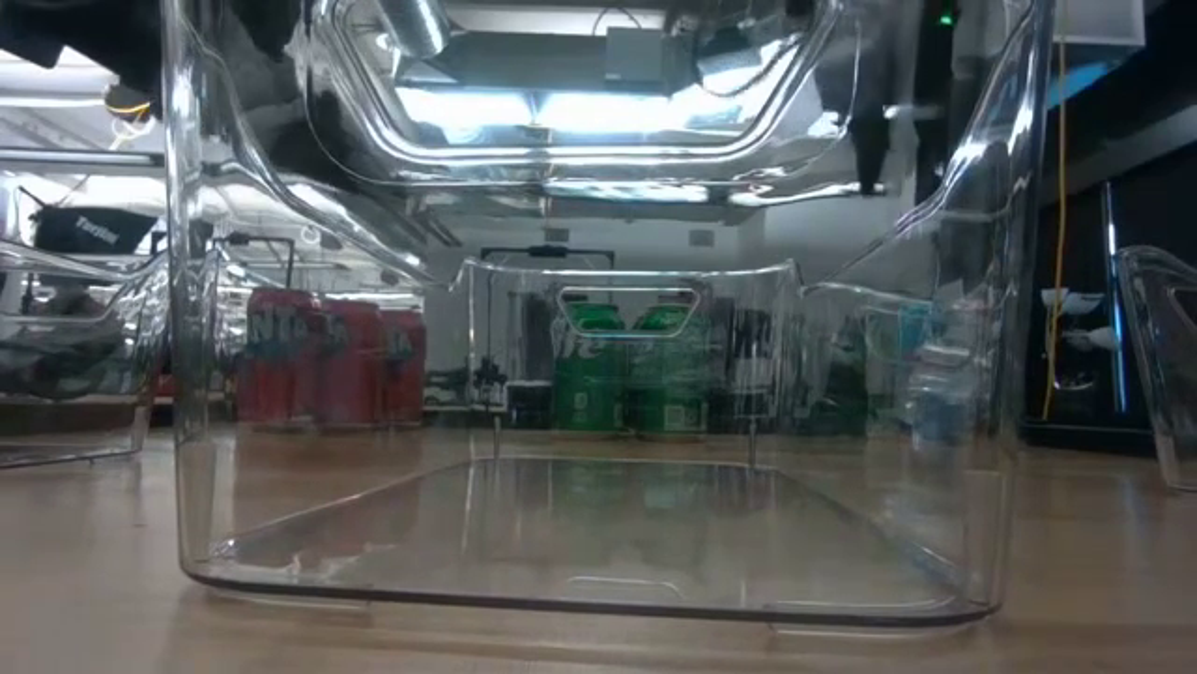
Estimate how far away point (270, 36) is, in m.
0.351
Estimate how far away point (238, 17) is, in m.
0.326
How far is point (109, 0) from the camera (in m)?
0.317
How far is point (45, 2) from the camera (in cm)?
31.6
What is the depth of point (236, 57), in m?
0.308
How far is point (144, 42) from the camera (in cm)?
32.2
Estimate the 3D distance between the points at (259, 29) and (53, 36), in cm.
11.0
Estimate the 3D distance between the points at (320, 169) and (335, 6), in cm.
10.8
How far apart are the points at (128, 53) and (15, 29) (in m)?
0.060
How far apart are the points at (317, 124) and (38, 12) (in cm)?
15.0
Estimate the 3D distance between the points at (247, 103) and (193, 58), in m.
0.044
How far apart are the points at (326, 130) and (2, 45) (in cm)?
17.1
